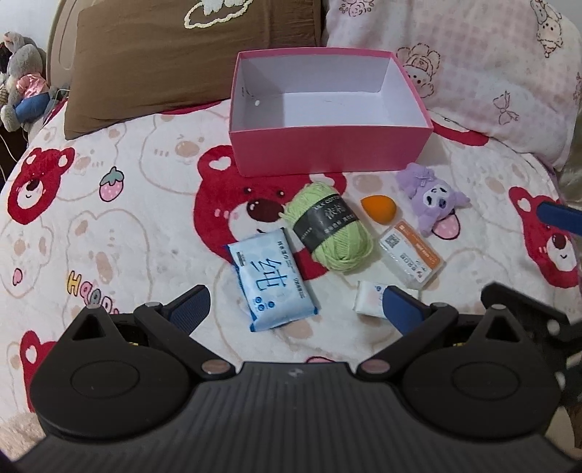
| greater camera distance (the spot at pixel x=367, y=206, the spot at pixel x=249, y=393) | The spot at pixel x=367, y=206 |
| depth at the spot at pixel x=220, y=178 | 41.8cm |
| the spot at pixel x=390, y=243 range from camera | 34.0cm |
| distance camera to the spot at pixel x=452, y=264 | 34.9cm |
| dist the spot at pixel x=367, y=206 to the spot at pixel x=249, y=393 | 35.3cm |
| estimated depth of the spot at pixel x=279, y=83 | 47.3cm |
